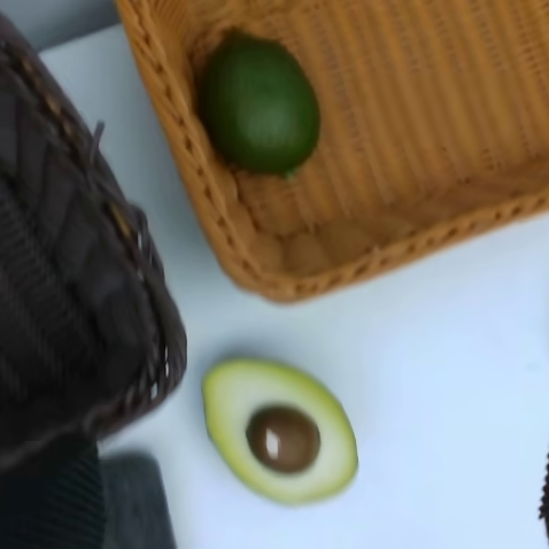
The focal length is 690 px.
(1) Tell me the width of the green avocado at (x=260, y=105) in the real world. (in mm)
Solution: 68 millimetres
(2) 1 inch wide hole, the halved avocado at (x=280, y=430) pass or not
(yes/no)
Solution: no
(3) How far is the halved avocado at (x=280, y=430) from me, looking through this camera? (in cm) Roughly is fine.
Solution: 35 centimetres
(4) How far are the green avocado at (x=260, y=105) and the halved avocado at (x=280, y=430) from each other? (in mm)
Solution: 163 millimetres
